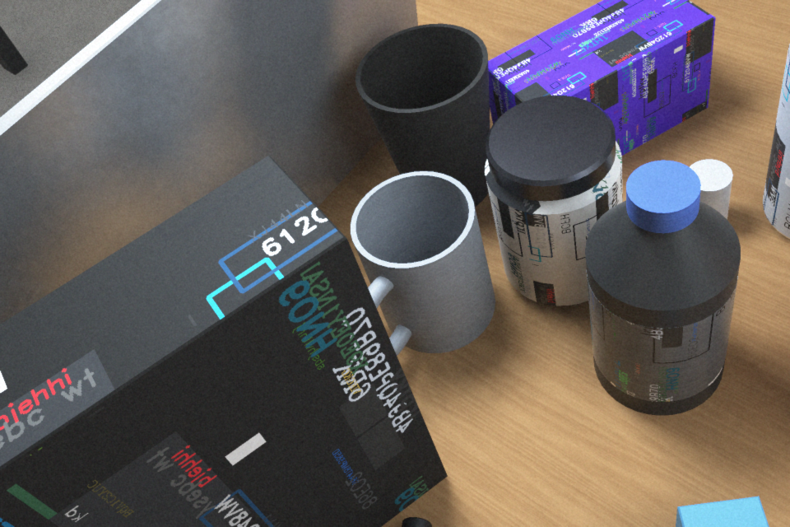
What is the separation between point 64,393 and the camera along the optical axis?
10.80 inches

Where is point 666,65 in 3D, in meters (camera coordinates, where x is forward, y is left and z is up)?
(0.514, -0.168, 0.122)

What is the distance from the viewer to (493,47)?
65.4cm

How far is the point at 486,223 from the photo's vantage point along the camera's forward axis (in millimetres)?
544

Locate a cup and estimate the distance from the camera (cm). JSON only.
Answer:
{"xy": [429, 81], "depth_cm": 54.3}

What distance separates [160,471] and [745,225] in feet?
1.20

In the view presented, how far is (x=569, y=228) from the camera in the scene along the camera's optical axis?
431mm

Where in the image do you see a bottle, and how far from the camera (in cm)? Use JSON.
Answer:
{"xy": [662, 291], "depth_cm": 36.0}

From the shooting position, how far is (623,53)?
1.653 feet

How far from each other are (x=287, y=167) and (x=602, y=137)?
0.678ft

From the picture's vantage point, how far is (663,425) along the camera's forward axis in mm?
433

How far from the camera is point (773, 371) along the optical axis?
43.8 cm

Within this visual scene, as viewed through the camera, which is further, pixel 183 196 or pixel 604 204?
pixel 183 196

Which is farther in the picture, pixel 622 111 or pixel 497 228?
pixel 622 111

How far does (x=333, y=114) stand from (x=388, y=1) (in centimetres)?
8.1

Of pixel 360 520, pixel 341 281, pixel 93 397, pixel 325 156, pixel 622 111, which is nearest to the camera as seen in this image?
pixel 93 397

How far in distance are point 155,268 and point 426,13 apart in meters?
0.47

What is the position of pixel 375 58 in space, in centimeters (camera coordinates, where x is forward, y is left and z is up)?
(51.6, 1.2, 12.7)

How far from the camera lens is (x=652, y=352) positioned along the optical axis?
390 mm
